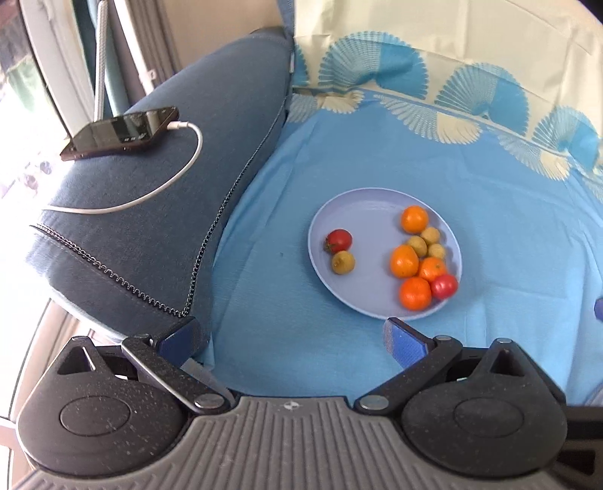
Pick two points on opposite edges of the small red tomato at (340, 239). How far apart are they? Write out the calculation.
True size ≈ 3.5 cm
Endpoints: (324, 245), (351, 236)
Size in the image = sqrt((351 - 324)^2 + (245 - 236)^2) = 28 px
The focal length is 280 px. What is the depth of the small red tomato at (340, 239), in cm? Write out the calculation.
Depth = focal length * true size / size in the image = 280 * 3.5 / 28 = 35.0 cm
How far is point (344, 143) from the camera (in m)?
0.48
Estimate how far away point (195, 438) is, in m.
0.05
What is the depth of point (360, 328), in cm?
29.0
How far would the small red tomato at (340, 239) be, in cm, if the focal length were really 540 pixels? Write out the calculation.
Depth = focal length * true size / size in the image = 540 * 3.5 / 28 = 67.5 cm
